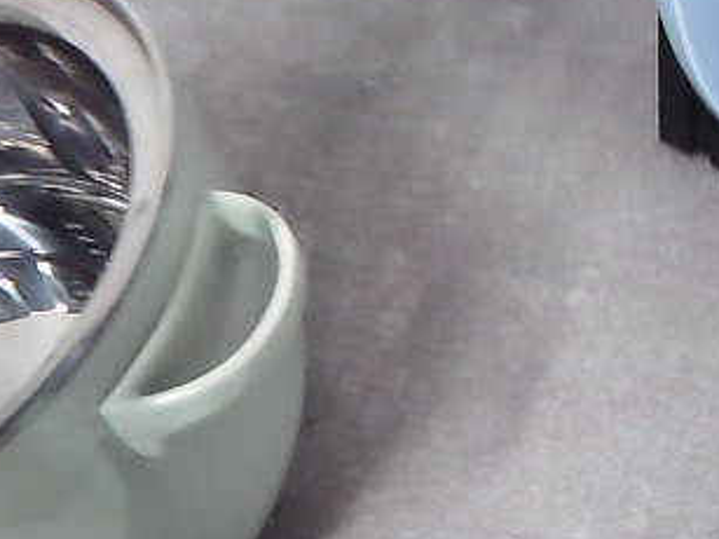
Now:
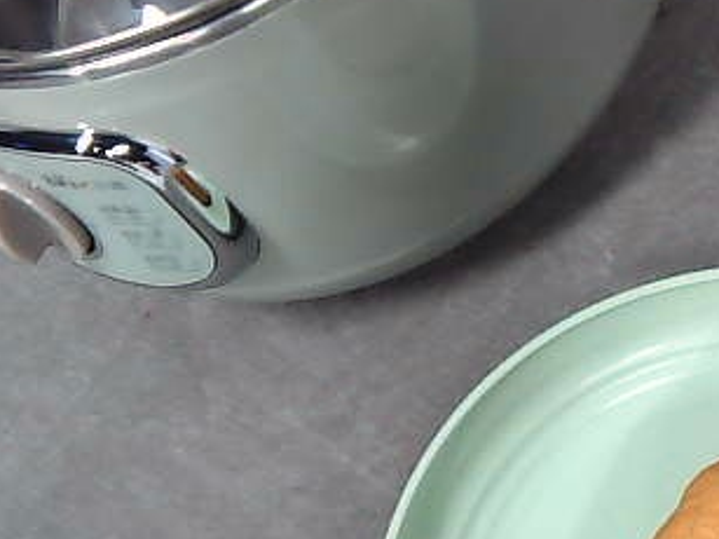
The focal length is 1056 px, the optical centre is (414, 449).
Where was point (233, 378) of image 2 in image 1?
out of view
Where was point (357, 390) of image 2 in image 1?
out of view
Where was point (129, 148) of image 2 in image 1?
out of view
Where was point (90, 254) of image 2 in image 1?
out of view
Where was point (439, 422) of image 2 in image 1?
out of view
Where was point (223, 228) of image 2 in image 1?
out of view
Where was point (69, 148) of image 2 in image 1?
out of view
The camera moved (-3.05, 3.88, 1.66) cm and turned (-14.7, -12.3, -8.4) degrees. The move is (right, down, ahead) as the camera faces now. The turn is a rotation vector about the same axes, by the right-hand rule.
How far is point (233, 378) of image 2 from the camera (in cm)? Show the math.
Match in image 1: out of view, so can't triangulate
Depth: about 37.2 cm
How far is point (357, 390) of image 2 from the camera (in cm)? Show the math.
Match in image 1: out of view, so can't triangulate
Depth: about 35.4 cm
